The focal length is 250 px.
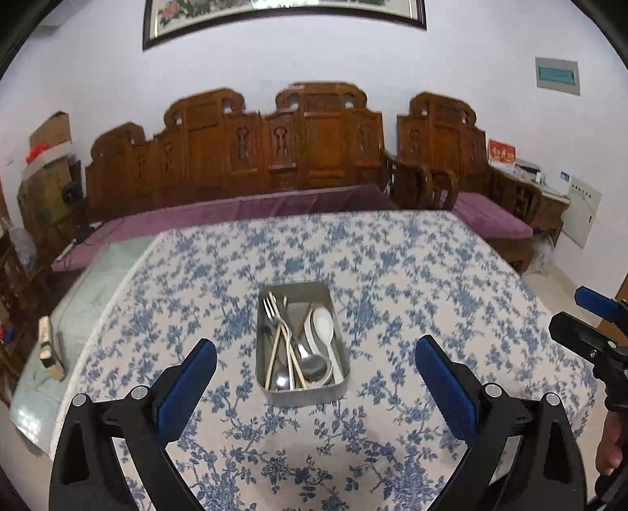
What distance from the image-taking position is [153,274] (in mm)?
564

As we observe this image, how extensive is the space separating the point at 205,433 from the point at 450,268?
24.07 inches

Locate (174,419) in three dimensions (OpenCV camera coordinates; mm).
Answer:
(-51, 58, 64)

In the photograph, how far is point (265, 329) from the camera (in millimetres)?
416

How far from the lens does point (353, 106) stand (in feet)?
4.13

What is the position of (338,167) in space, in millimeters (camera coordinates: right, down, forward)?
(139, -505, 1362)

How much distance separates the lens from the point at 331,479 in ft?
0.67

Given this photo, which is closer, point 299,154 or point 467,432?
point 467,432

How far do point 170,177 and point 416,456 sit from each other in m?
1.67

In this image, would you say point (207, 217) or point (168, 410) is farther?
point (207, 217)

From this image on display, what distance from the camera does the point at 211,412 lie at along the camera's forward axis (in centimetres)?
28.0

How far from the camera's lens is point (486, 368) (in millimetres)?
309

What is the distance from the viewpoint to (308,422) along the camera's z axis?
0.28m

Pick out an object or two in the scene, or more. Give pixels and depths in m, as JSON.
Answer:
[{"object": "metal tray", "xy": [303, 393], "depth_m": 0.271}, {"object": "fork", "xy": [273, 314], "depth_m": 0.426}, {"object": "blue-flowered tablecloth", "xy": [397, 278], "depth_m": 0.524}, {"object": "white spoon", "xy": [326, 324], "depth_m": 0.405}]

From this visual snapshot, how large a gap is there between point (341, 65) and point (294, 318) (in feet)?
4.72

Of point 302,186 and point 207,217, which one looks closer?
point 207,217

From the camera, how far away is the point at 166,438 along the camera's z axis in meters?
0.06

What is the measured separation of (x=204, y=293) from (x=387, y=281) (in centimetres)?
39.9
